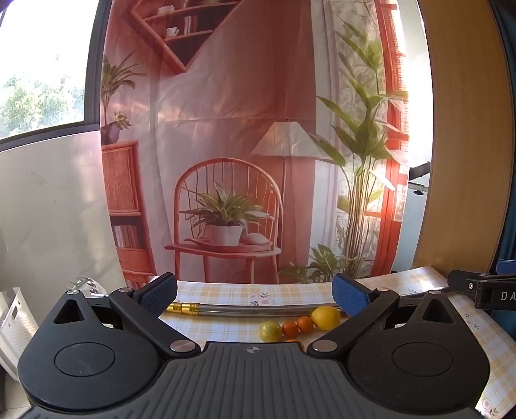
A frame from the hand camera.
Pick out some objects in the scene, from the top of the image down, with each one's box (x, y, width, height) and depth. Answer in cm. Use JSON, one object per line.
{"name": "printed backdrop curtain", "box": [102, 0, 306, 287], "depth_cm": 75.2}
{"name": "yellow lemon", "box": [311, 306, 30, 25], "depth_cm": 45.1}
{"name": "small orange fruit", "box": [297, 316, 16, 18], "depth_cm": 45.7}
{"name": "small orange fruit", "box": [282, 321, 17, 17], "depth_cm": 45.1}
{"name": "yellow lemon", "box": [259, 321, 23, 21], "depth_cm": 43.3}

